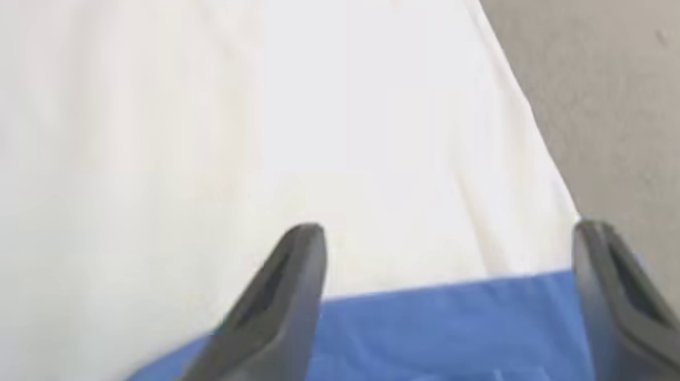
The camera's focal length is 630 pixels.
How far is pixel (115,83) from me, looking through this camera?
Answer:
22.5 cm.
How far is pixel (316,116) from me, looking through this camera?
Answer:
25.7 cm.
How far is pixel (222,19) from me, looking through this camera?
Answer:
25.5 cm.
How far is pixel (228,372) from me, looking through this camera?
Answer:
8.1 cm.
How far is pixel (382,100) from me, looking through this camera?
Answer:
27.6 cm.
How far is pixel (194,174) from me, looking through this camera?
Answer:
22.5 cm.
